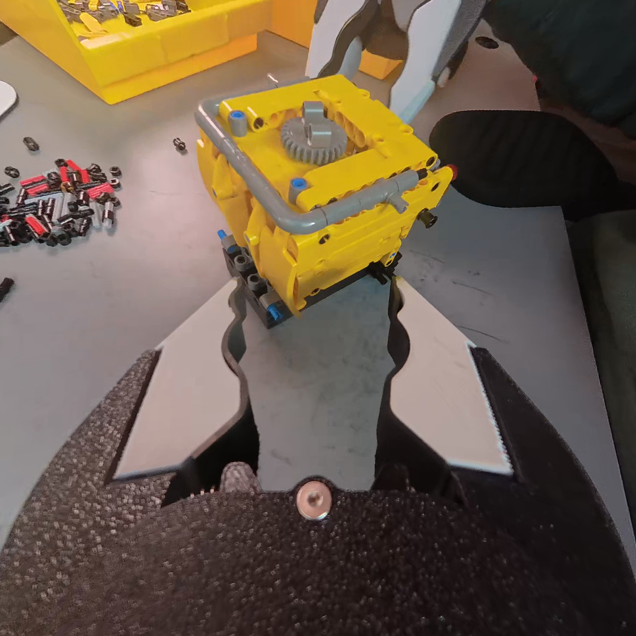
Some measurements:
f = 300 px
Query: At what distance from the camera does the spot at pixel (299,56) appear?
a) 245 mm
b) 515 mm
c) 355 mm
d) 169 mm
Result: c)
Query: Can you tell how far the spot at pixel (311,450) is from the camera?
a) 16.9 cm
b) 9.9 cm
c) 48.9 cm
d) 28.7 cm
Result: a)
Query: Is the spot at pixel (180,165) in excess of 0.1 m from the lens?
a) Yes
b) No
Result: a)
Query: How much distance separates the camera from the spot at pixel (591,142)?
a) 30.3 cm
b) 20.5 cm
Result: a)
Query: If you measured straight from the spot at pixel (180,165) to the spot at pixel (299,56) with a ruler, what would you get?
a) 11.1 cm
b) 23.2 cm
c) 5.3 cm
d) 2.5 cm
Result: b)
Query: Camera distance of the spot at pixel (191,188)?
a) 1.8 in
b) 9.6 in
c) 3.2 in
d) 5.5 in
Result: b)
